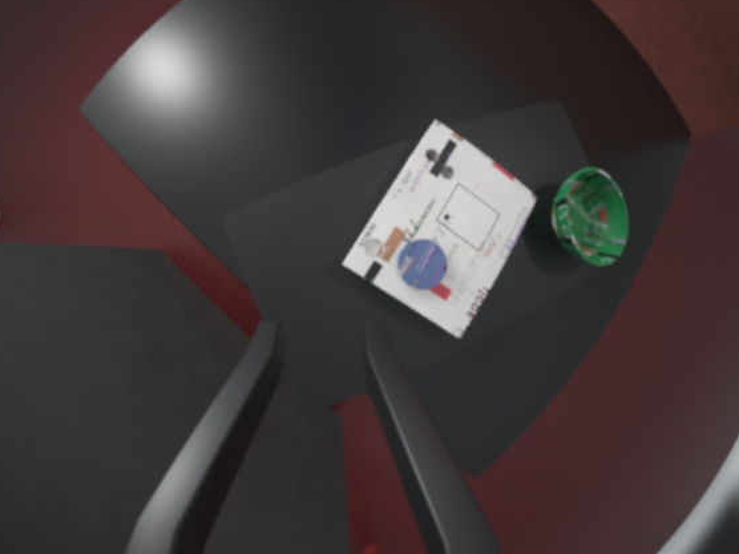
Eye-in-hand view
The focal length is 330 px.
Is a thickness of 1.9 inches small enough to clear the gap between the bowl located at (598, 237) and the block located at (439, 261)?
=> Nope.
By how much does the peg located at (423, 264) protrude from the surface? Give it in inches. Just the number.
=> 0.3
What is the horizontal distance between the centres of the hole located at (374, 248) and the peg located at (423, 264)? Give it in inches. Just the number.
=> 2.2
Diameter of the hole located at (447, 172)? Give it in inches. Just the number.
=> 0.7
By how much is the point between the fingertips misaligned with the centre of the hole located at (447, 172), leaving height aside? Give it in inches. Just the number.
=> 7.3
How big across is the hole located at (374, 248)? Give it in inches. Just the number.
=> 0.8
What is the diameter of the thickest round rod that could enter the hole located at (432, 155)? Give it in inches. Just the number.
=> 0.6
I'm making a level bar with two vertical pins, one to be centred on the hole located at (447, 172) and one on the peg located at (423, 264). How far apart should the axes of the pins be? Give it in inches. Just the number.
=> 4.3
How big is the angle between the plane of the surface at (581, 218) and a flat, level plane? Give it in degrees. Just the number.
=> 1
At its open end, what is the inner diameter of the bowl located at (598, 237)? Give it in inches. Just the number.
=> 4.8
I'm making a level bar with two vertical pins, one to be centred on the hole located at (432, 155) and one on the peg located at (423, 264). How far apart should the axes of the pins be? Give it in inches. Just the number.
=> 4.9
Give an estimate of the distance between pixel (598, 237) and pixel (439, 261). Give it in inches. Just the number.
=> 10.9
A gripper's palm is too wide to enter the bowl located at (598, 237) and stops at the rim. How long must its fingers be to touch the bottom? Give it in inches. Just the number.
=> 2.3
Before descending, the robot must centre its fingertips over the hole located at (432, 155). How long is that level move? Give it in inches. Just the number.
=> 7.4
